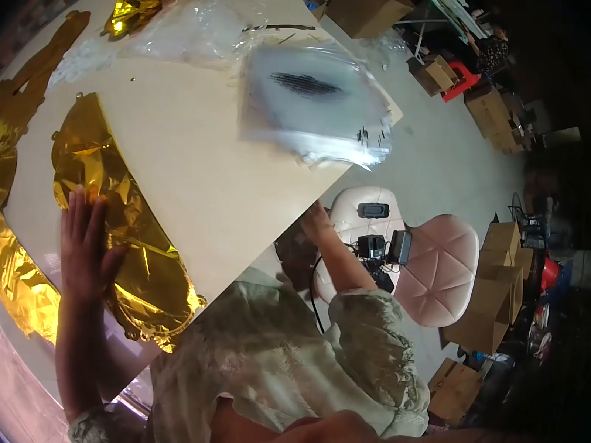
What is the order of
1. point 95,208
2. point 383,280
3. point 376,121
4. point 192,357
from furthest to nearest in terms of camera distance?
point 383,280
point 376,121
point 192,357
point 95,208

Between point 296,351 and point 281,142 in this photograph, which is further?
point 281,142

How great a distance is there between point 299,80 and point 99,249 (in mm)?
398

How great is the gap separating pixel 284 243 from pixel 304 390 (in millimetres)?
934

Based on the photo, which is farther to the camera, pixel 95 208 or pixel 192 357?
pixel 192 357

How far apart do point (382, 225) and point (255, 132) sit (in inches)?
25.47

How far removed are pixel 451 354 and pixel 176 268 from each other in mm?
2740

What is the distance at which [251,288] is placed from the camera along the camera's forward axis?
49.3 cm

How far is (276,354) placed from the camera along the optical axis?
23.9cm

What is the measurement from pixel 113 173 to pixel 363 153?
38.2 cm

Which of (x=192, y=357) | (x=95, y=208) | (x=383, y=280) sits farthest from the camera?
(x=383, y=280)

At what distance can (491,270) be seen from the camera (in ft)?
5.65

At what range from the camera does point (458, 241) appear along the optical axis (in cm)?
66.9

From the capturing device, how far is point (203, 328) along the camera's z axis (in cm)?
34.8

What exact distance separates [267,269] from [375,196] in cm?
47.0

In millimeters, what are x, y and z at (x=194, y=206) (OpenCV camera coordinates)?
(-134, -21, 283)

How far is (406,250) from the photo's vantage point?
794 millimetres

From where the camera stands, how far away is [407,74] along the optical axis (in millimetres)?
1602

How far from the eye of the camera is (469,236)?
64.2 centimetres

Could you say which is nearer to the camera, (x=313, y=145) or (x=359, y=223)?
(x=313, y=145)

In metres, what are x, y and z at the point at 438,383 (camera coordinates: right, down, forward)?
(1.438, 1.543, 1.464)

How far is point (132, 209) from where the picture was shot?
24.8 centimetres

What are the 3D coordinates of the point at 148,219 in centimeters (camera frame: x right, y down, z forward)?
(-19.4, -0.5, 25.6)
